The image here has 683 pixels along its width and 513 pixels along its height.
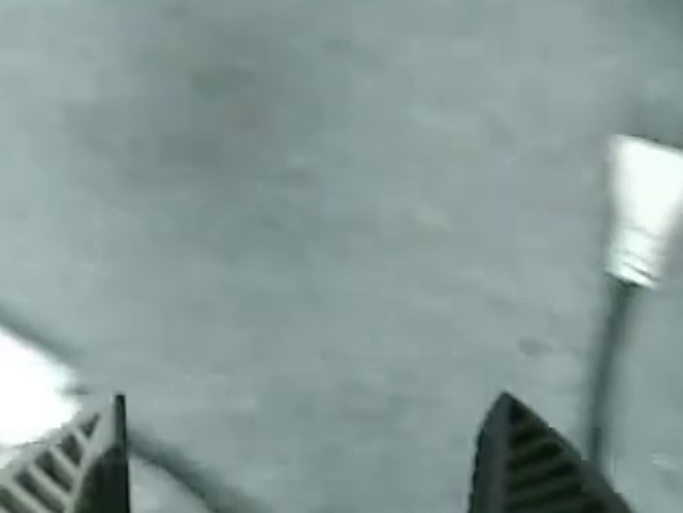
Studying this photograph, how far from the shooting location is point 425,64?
0.30 metres

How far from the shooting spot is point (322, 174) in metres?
0.30

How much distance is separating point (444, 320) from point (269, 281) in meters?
0.06

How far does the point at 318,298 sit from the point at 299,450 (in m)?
0.05

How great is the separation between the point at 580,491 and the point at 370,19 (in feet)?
0.73

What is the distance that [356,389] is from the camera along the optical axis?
11.34 inches

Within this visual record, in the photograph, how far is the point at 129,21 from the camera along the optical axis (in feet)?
1.04

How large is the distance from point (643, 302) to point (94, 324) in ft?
0.56

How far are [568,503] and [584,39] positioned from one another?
0.22 metres

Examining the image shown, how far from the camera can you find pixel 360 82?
11.90 inches

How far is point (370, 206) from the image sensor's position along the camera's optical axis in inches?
11.61

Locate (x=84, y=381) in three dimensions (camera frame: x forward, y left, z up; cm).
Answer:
(29.4, 8.4, -4.1)

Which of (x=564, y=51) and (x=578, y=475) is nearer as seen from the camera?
(x=578, y=475)

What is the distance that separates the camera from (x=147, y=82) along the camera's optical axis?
312 millimetres

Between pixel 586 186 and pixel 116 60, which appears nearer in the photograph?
pixel 586 186

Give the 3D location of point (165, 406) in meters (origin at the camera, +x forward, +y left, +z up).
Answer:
(0.292, 0.057, -0.048)

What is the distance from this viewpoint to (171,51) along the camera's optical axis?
0.31 m

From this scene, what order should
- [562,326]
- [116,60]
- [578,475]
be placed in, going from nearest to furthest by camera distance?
[578,475] < [562,326] < [116,60]

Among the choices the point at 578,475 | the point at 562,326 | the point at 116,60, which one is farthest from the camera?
the point at 116,60

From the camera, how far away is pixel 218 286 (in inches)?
11.63

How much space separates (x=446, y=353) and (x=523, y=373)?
0.91 inches

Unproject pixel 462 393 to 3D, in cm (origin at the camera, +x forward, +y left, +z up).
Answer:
(28.6, -3.6, -4.2)
